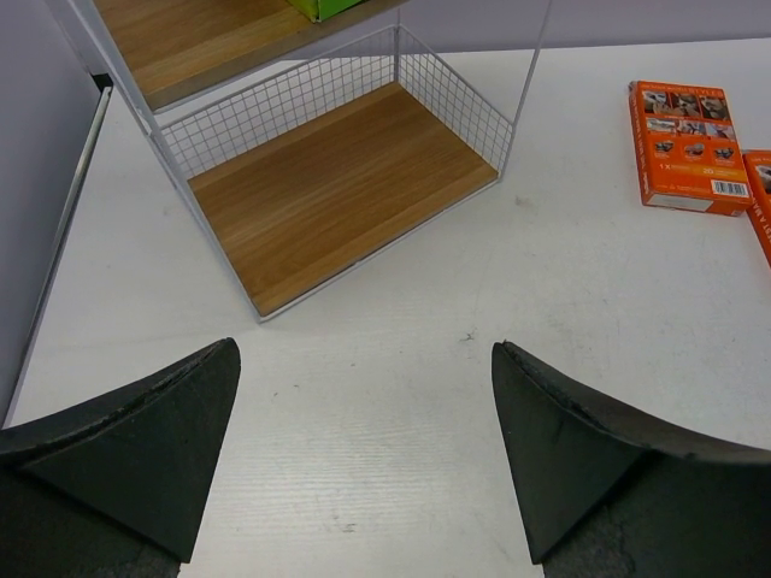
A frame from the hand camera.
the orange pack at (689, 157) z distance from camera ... 49.8 centimeters.
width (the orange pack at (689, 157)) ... 10.5 centimeters.
